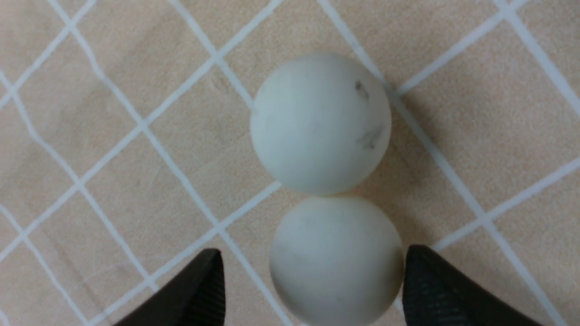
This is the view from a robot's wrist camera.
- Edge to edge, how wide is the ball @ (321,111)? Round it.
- The ball @ (321,111): about 3 centimeters.
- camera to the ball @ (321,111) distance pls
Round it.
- Around 9 centimeters.
